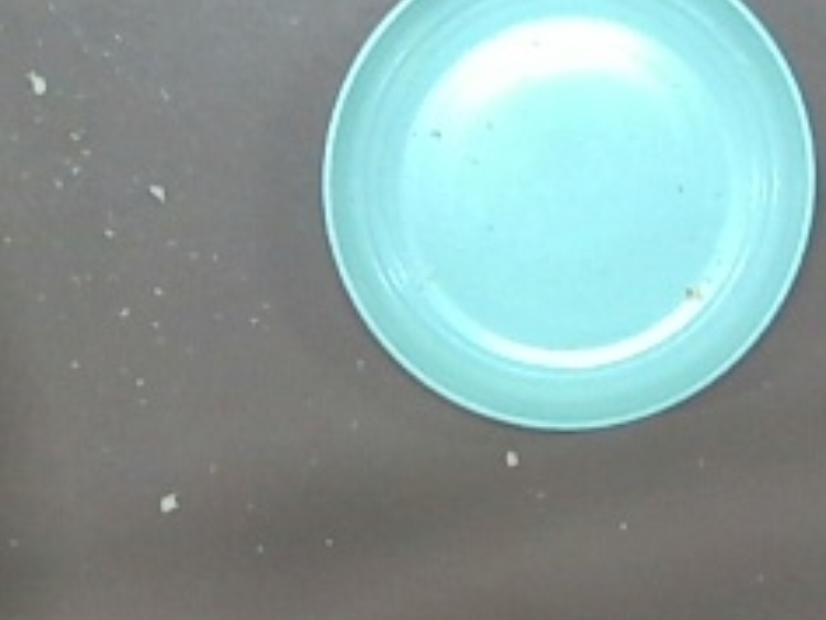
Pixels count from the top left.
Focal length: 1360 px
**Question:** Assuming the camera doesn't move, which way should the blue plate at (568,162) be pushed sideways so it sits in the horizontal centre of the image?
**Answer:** left

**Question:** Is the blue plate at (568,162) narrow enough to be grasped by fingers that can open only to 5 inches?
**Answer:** no

